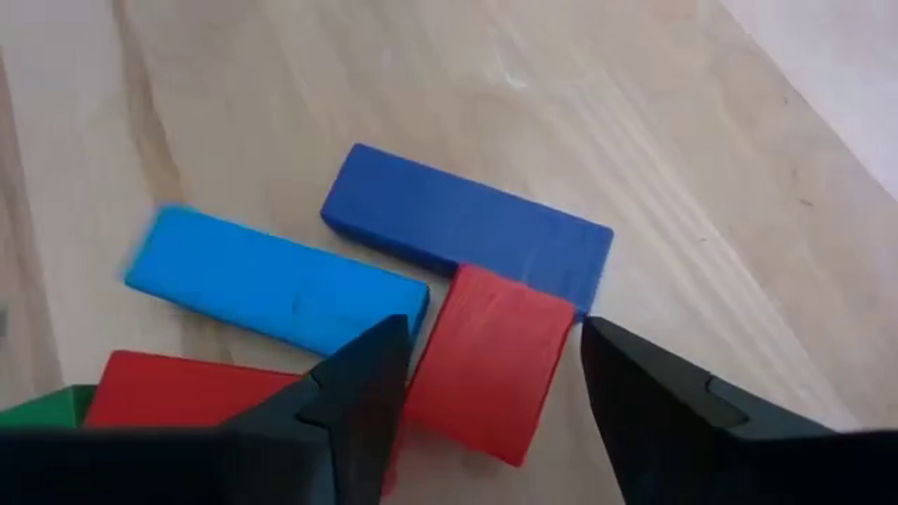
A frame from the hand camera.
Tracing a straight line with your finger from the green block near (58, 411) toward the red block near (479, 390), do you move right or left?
Right
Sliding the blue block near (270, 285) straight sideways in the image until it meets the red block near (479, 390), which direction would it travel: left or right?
Right
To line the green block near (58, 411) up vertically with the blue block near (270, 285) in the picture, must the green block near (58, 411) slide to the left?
No
